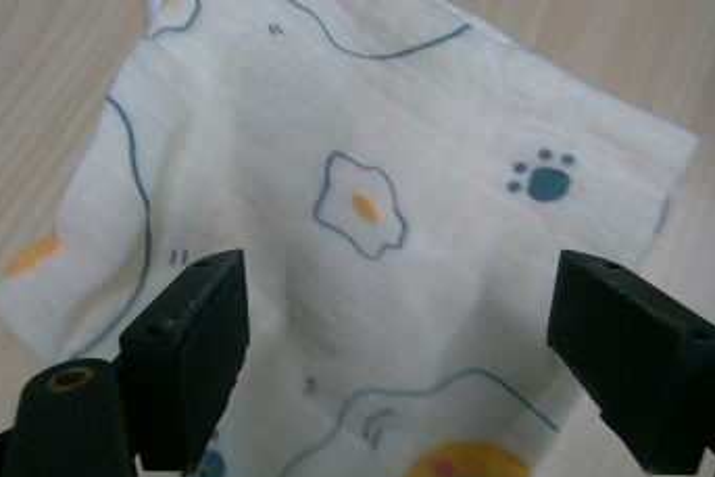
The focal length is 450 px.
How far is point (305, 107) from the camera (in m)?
0.136
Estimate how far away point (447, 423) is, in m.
0.119
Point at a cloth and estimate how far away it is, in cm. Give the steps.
Position in the image: (347, 138)
Opposite edges: (99, 127), (569, 379)
Size in pixels = √((569 - 99)² + (379 - 127)²) = 533 px
Real size ≈ 15.3 cm
Depth = focal length · real size / size in pixels = 450 · 15.3 / 533 = 12.9 cm
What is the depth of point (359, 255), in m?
0.127
